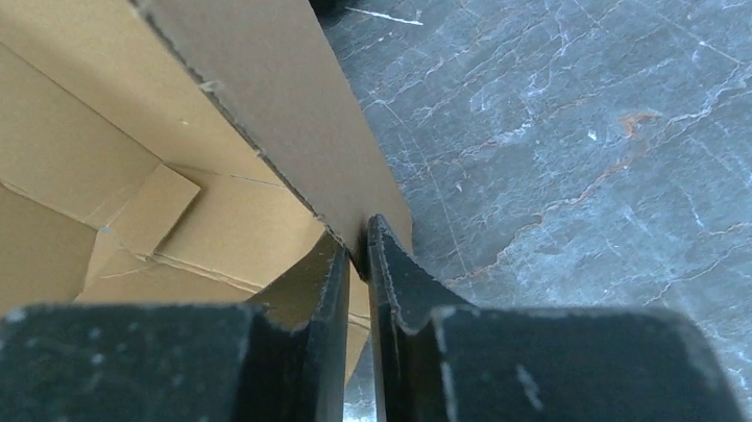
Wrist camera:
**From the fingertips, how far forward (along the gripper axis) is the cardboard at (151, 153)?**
4.0 in

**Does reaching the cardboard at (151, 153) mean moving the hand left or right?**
Left

